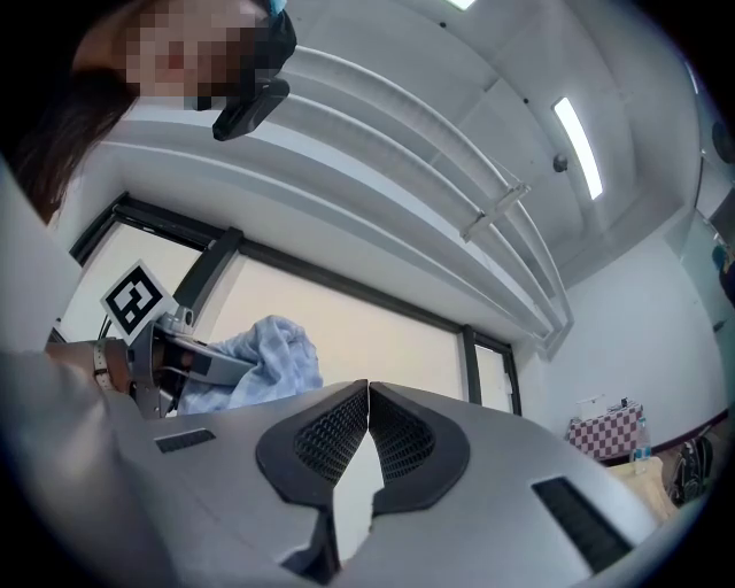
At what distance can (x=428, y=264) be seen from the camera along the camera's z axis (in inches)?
34.49

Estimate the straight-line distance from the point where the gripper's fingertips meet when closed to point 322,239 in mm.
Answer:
700

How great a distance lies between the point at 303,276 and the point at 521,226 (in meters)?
1.220

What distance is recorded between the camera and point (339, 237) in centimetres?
69.8

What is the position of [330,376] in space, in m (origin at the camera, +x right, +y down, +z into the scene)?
(-0.173, 0.367, 0.730)

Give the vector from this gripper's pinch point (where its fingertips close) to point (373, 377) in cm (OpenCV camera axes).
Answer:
(3.3, 36.6, 72.3)

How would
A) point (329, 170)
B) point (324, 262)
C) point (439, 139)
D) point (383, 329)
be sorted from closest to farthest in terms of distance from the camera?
point (439, 139) → point (329, 170) → point (324, 262) → point (383, 329)

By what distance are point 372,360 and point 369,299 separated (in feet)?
1.100

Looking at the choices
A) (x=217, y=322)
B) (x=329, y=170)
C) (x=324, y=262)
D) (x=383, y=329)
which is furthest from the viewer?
(x=383, y=329)

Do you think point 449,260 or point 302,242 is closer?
point 302,242

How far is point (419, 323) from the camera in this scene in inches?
45.80

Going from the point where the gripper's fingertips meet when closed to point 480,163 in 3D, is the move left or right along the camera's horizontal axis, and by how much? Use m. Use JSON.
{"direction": "right", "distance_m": 0.466}

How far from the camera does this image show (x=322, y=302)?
2.853 ft

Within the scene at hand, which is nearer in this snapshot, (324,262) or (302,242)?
(302,242)

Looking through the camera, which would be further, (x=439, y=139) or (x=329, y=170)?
(x=329, y=170)

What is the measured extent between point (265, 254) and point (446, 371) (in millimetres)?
1307

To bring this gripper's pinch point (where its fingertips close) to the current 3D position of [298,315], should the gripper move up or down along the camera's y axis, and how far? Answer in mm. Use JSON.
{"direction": "down", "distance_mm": 44}

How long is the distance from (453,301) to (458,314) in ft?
0.655

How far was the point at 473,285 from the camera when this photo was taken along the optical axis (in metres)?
1.165

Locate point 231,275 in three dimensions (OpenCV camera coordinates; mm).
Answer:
(-637, -92, 681)

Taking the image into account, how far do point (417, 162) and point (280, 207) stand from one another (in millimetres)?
574

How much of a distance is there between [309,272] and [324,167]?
1.636 ft

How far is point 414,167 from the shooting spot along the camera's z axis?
60.3 cm

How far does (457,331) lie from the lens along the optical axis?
4.218ft

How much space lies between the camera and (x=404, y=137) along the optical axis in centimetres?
106.0

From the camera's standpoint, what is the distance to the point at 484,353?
56.25 inches

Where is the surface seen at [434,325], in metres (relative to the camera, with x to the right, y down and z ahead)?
(0.478, 0.224, 1.201)
